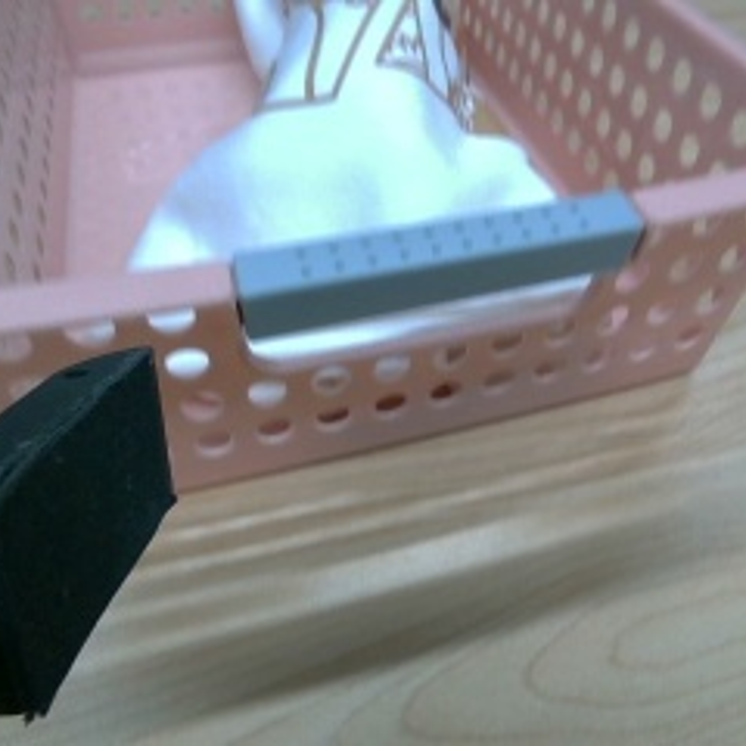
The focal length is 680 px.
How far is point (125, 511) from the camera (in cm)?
8.5
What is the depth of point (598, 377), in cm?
19.7
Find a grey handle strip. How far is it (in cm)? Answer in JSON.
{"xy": [439, 262], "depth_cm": 12.2}
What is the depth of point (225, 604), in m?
0.163
